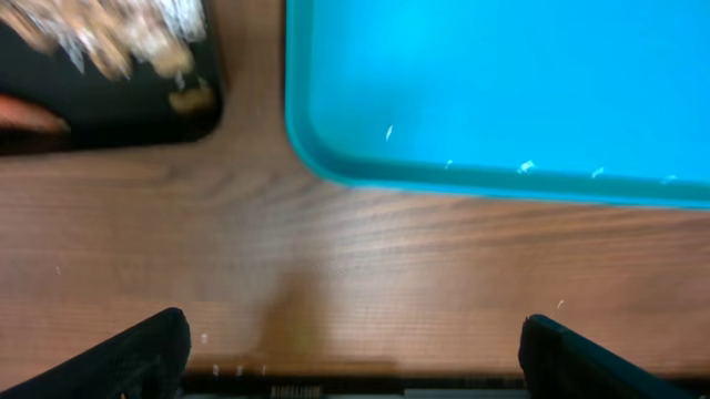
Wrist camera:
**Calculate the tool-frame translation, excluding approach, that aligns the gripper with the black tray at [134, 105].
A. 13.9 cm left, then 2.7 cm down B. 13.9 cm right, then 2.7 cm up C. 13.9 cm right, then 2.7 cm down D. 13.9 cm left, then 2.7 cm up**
D

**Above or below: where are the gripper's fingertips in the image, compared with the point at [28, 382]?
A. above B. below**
A

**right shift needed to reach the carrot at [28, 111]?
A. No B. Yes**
A

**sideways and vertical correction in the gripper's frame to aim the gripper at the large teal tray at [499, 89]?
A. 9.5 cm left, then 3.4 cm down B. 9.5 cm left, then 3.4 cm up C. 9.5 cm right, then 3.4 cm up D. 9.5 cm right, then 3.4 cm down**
C

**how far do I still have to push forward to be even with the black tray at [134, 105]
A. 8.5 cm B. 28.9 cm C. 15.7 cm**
C

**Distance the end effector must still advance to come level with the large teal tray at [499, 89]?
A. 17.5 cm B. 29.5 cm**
A

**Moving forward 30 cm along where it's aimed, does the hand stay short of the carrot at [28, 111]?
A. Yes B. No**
B

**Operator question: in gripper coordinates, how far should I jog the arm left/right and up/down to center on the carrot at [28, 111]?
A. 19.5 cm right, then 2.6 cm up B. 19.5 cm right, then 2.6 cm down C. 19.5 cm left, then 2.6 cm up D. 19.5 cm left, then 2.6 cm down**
C

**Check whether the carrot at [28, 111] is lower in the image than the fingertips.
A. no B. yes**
A

